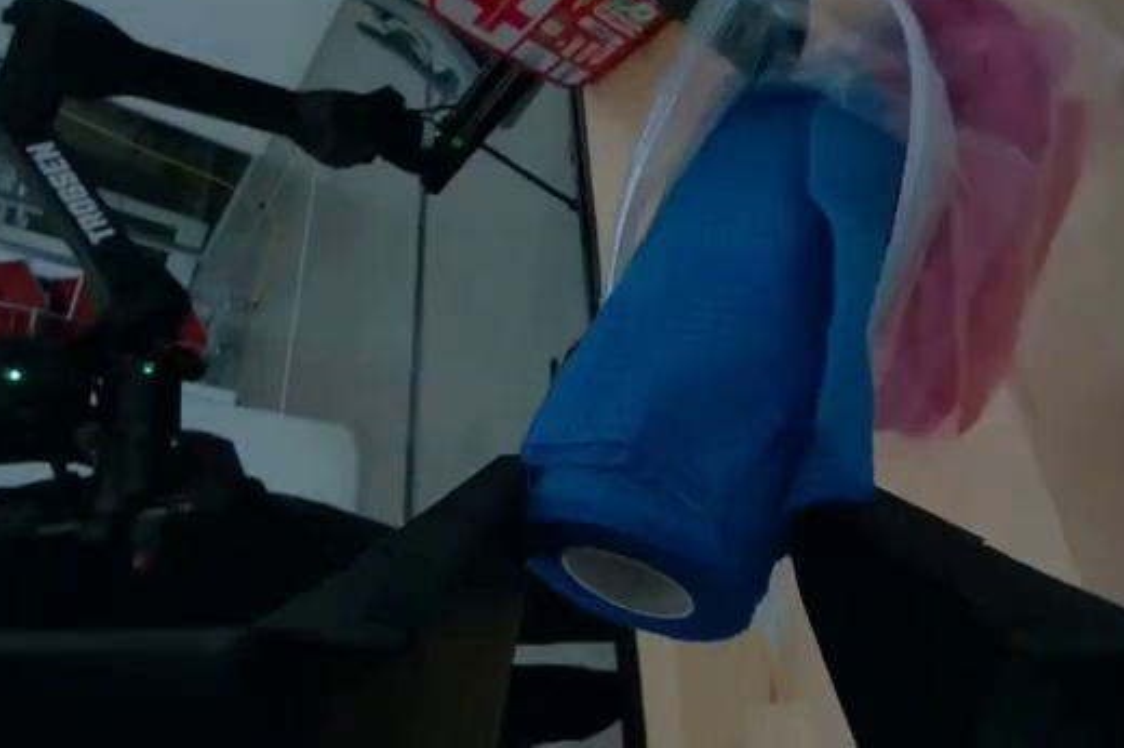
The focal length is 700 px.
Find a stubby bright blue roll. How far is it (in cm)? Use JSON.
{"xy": [686, 420], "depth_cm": 9.1}
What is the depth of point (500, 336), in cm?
218.9
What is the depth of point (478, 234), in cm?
249.4
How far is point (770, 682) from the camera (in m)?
0.349
